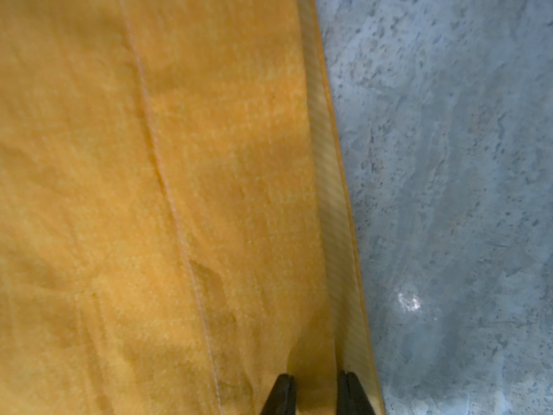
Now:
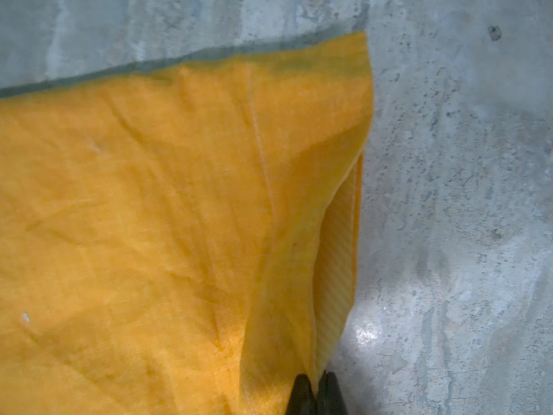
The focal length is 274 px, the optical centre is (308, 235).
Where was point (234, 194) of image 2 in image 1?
out of view
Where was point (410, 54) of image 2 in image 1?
out of view
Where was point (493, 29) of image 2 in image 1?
out of view
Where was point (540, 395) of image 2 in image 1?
out of view
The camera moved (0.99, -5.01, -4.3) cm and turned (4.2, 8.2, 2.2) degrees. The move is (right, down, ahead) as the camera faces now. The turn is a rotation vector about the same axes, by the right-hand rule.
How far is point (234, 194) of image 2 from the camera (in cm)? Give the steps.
Match in image 1: out of view, so can't triangulate
Depth ≈ 11.7 cm
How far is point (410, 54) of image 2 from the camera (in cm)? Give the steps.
Match in image 1: out of view, so can't triangulate
Depth ≈ 12.9 cm
